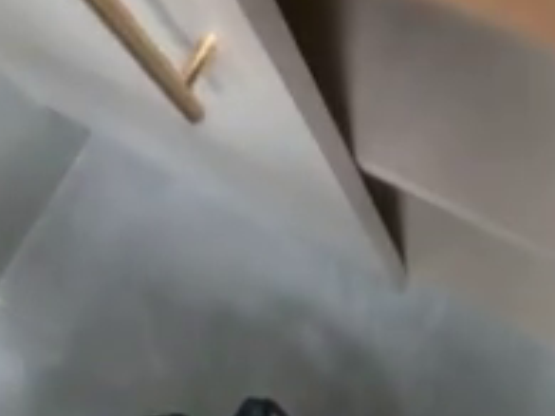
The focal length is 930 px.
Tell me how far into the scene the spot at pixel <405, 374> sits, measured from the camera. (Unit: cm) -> 93.6 cm.
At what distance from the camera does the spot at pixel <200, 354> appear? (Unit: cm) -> 100.4 cm.
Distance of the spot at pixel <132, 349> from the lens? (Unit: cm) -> 102.9 cm.
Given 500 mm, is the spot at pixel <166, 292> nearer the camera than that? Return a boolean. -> False
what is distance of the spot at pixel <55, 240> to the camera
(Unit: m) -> 1.083 m.
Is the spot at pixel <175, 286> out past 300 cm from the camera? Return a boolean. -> False
